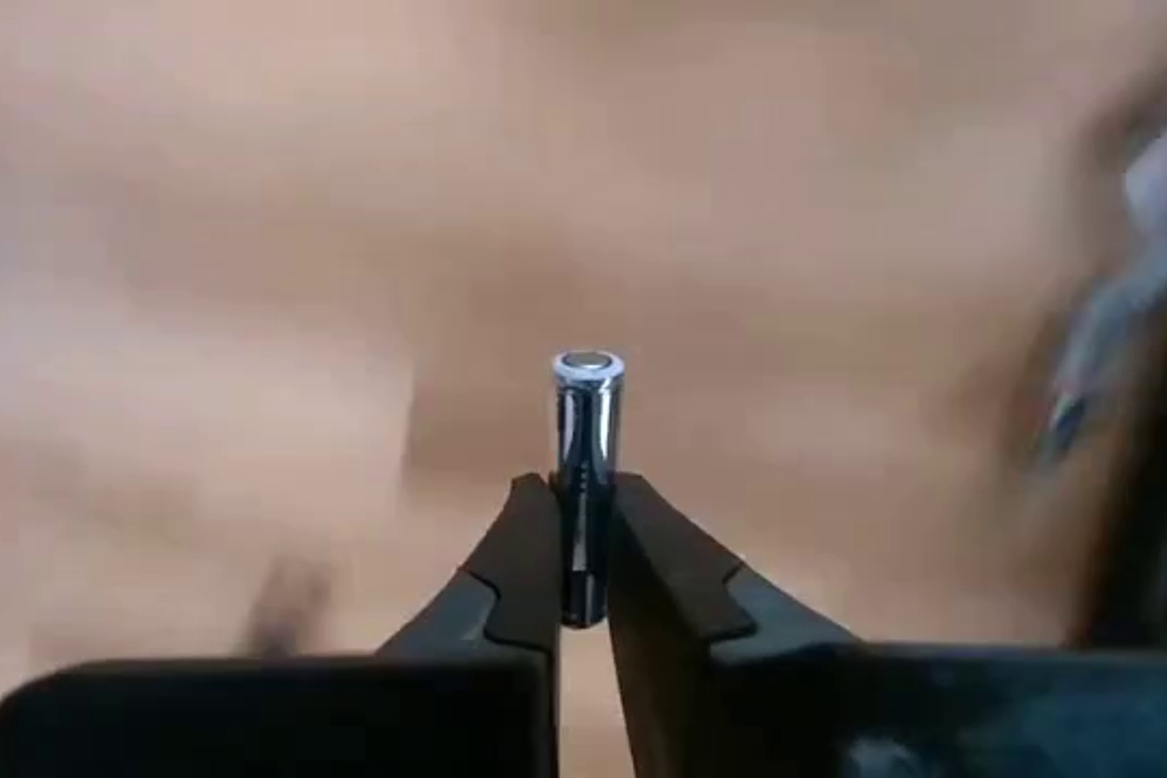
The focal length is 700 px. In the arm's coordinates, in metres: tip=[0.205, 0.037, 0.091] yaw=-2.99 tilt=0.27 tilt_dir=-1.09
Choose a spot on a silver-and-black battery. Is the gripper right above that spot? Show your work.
Silver-and-black battery: at (586, 370)
Going straight down, the gripper lands at: (579, 414)
Error right in the image ~ 0.000 m
Error up in the image ~ 0.022 m
Image right, in the arm's axes = (cos(yaw), sin(yaw)) = (cos(-2.99), sin(-2.99)) = (-0.989, -0.151)
Image up, in the arm's axes = (-sin(yaw), cos(yaw)) = (0.151, -0.989)
Move = error right * image right + error up * image up = 0.000 * (-0.989, -0.151) + 0.022 * (0.151, -0.989) = (0.003, -0.022) m
Goal = tip + move = (0.205, 0.037) + (0.003, -0.022) = (0.208, 0.015) m
Distance to move = sqrt(0.003**2 + (-0.022)**2) = 0.022 m
Lined up (within 0.02 m)? 0.022 >= 0.02, so no
